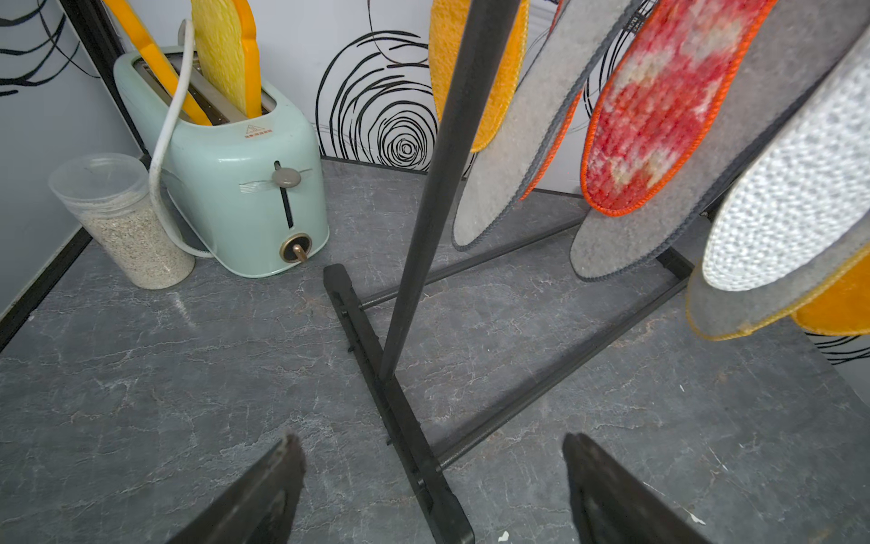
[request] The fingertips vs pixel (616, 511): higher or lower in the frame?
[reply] higher
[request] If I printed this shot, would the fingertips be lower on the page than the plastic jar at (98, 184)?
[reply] yes
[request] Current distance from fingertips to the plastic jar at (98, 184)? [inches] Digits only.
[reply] 14.4
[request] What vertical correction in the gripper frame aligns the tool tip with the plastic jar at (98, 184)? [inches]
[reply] up 1.4
